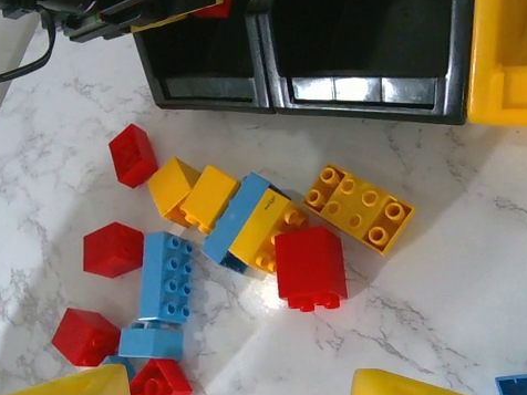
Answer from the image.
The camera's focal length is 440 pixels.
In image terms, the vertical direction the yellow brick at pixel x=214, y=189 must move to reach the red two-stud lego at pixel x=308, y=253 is down.
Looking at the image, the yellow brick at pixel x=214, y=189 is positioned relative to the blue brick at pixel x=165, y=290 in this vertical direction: up.
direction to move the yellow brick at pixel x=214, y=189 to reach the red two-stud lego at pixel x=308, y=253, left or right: right
